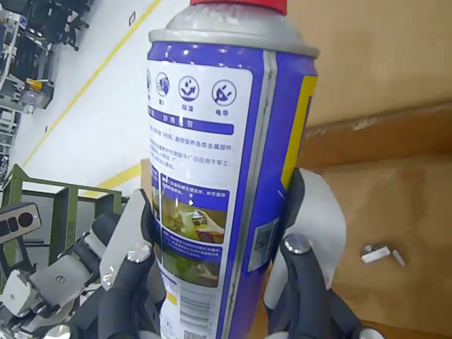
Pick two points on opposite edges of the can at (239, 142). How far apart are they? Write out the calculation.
Real size ≈ 5.7 cm
Opposite edges: (149, 142), (300, 142)
Size in the image = 300 - 149 = 151 px
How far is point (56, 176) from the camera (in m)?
3.385
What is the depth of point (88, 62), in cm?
322.1
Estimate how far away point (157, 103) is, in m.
0.081
